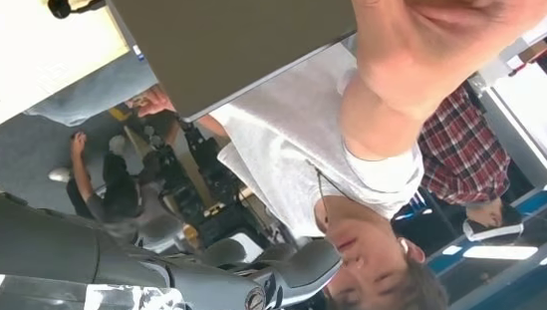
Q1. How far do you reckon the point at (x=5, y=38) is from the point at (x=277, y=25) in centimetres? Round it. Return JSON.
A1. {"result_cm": 31}

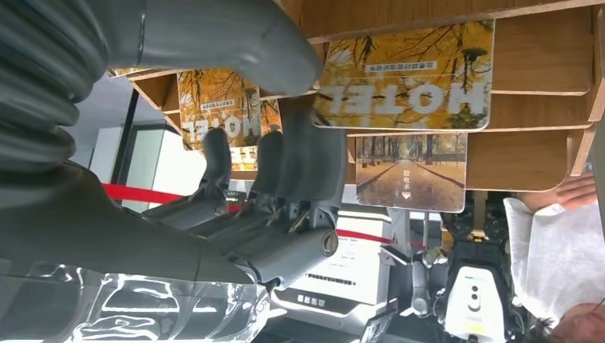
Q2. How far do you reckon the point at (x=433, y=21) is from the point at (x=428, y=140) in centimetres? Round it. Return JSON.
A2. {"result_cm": 7}

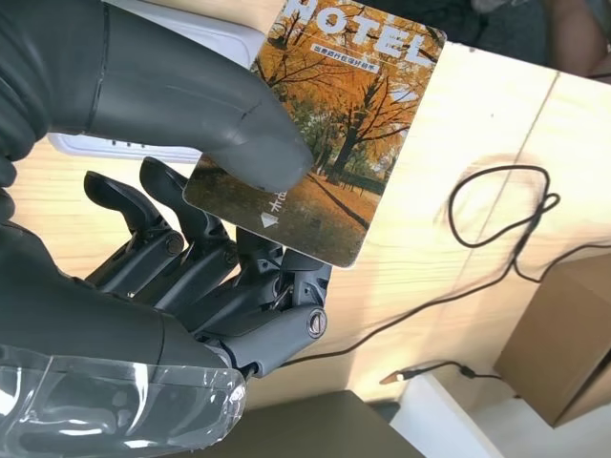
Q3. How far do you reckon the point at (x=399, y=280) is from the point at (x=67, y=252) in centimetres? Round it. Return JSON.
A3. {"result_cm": 32}

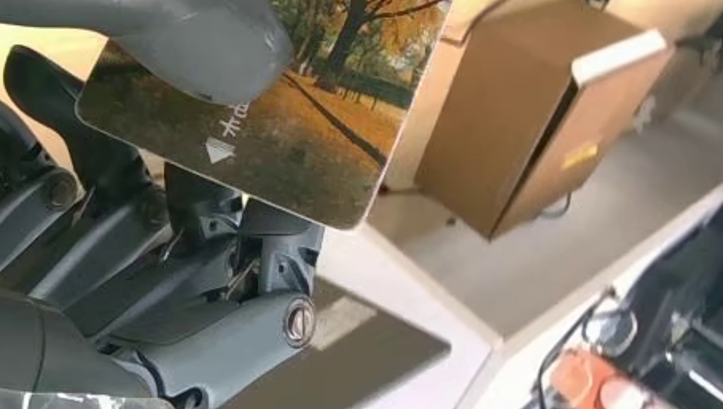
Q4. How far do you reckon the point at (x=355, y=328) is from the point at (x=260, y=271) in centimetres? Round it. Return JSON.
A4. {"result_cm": 32}

